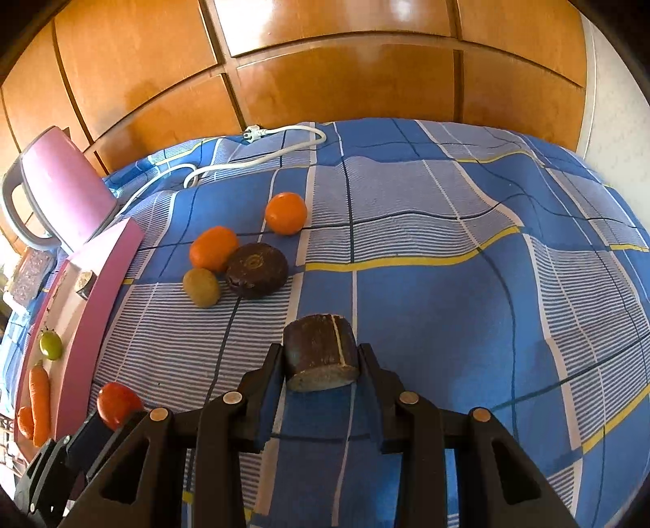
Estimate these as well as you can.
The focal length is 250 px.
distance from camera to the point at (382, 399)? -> Approx. 3.1 in
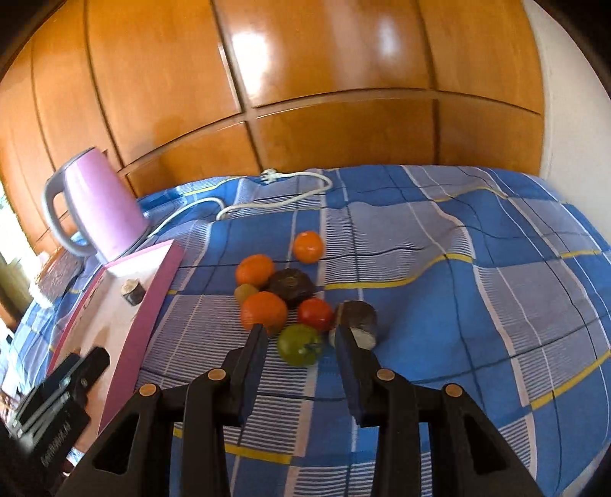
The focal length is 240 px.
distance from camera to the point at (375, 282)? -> Approx. 8.7 in
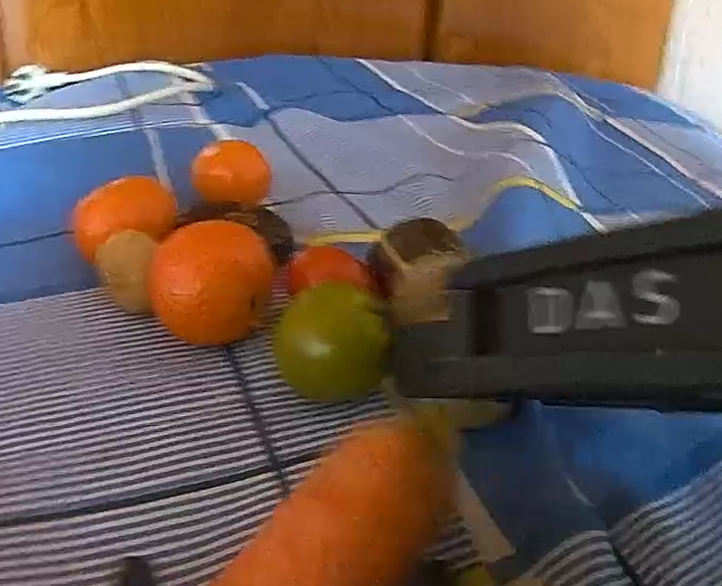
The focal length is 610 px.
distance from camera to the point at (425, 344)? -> Approx. 6.1 in
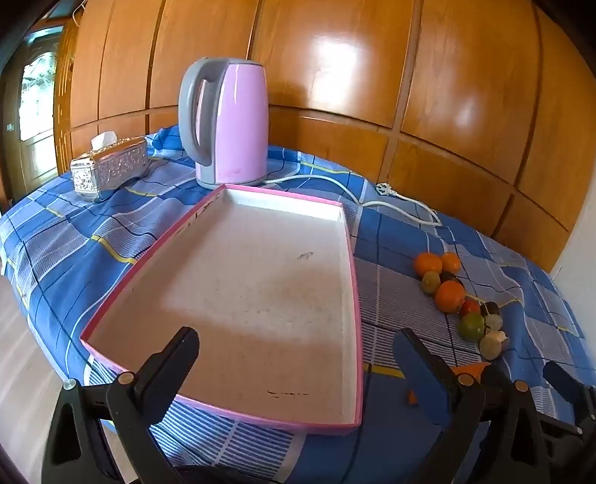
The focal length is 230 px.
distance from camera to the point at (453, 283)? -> Approx. 9.0 in
